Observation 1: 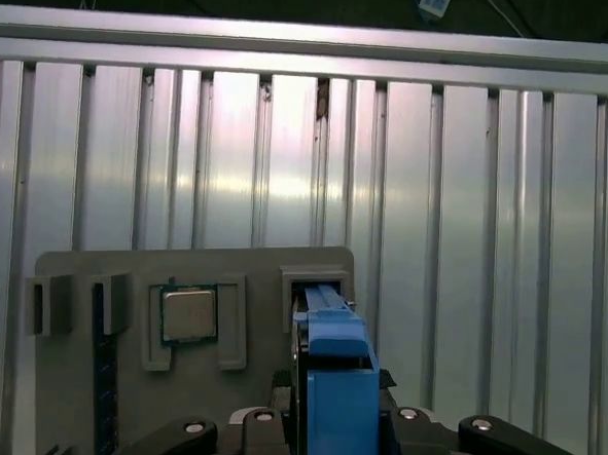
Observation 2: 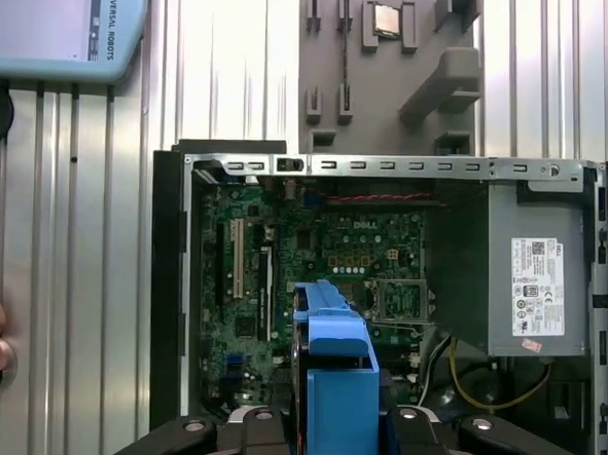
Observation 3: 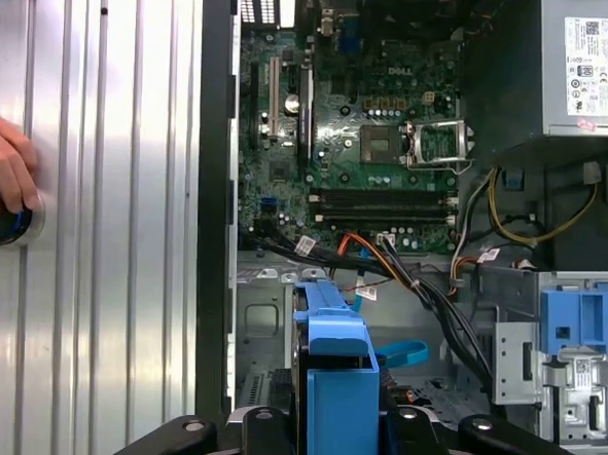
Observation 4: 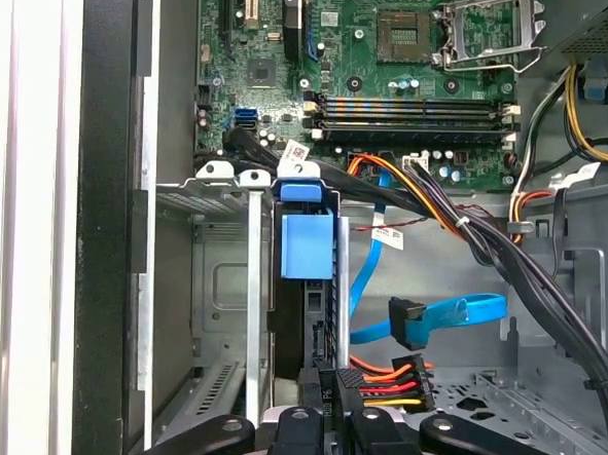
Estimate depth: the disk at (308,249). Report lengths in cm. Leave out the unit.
16.5
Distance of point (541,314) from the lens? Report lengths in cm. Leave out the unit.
20.5
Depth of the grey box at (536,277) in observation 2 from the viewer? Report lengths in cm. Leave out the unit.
32.3
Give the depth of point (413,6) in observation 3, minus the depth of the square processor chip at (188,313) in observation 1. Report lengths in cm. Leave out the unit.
9.9
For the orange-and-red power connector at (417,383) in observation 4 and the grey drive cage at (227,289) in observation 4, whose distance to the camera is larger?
grey drive cage
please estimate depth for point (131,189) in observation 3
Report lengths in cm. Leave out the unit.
45.6
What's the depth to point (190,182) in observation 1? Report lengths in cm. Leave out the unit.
27.6
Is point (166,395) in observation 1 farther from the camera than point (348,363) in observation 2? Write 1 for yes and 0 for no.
1
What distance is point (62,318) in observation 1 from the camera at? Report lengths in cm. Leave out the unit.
25.1
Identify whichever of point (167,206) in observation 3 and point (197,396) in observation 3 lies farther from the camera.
point (167,206) in observation 3
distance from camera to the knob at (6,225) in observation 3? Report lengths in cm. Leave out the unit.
40.8
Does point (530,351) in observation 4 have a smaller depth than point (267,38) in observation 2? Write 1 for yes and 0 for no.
1
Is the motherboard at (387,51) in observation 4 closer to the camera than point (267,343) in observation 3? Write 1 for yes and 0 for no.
1
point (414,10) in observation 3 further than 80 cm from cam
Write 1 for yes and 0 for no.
0
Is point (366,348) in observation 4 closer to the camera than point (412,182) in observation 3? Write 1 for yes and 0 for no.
1
